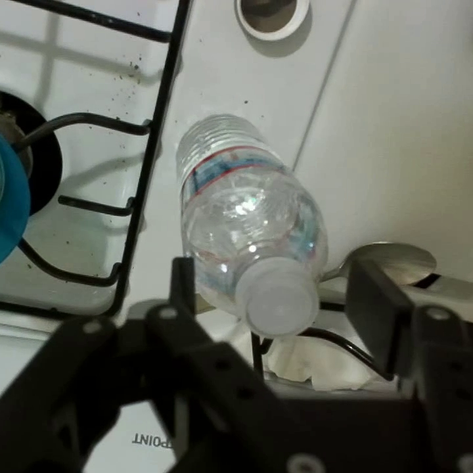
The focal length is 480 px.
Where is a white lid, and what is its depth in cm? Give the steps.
Location: (276, 296)
Opposite edges: (259, 261), (296, 333)
Span in pixels = √((296 - 259)² + (333 - 261)²) = 81 px
Real span ≈ 2.9 cm
Depth = focal length × real span / span in pixels = 480 × 2.9 / 81 = 17.2 cm
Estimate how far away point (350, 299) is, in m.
0.166
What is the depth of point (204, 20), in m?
0.308
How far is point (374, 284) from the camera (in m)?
0.145
